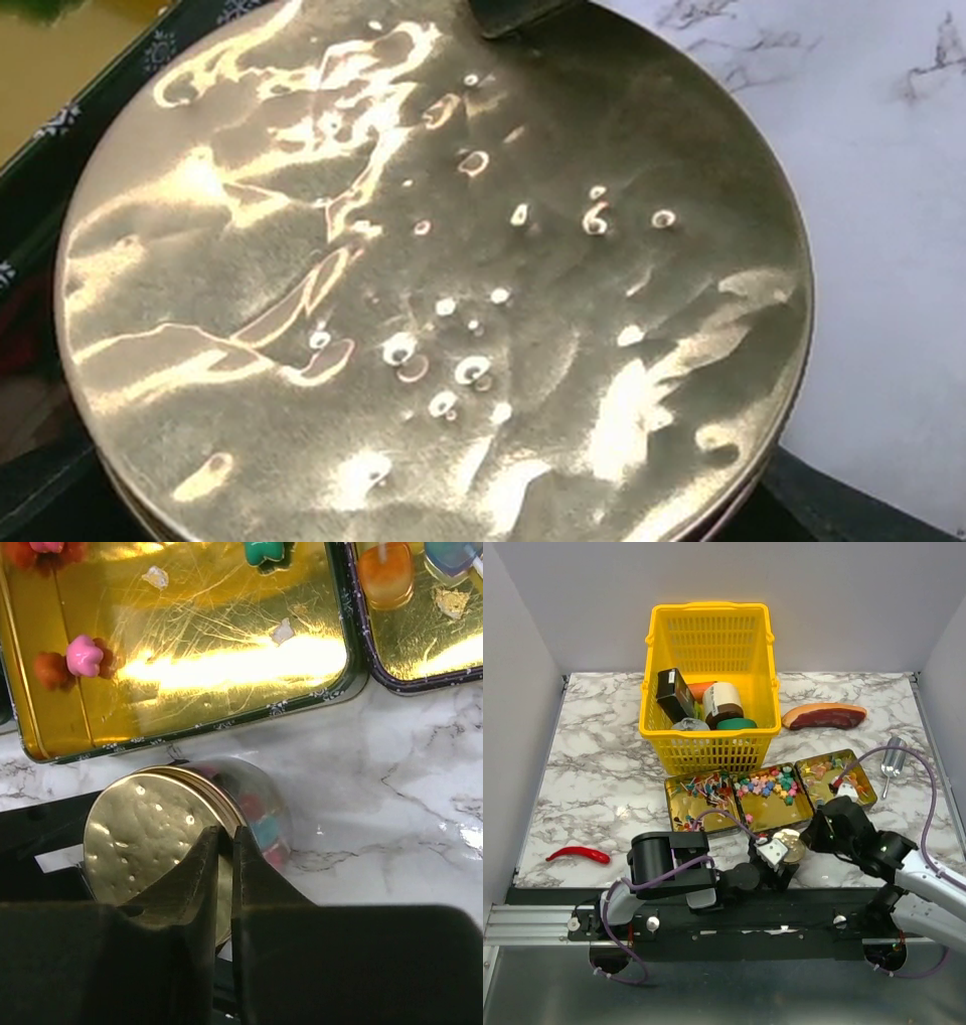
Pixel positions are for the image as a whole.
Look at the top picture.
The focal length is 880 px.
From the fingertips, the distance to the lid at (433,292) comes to 0.062m.
